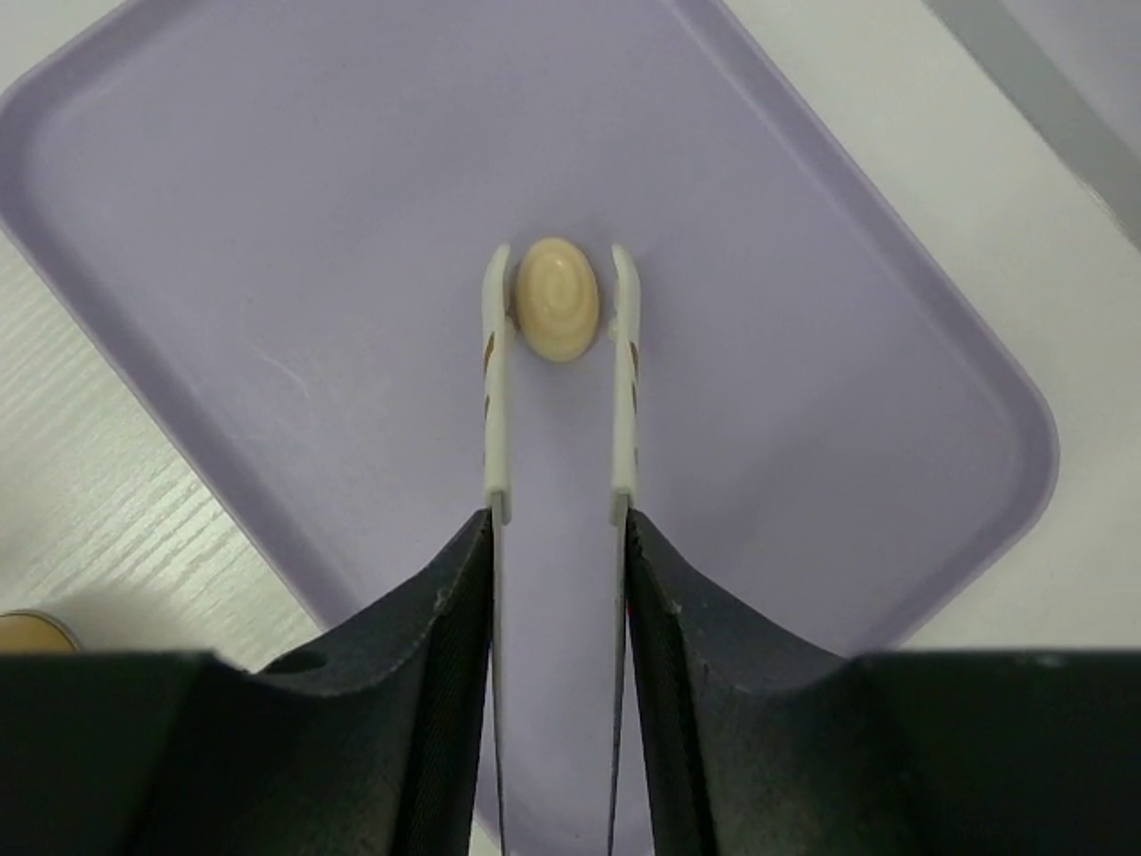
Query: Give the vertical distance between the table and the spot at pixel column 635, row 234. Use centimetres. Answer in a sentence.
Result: Its height is 0.0 cm.
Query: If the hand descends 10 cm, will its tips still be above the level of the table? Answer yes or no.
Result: No.
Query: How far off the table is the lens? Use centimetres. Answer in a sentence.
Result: It's 22.7 cm up.
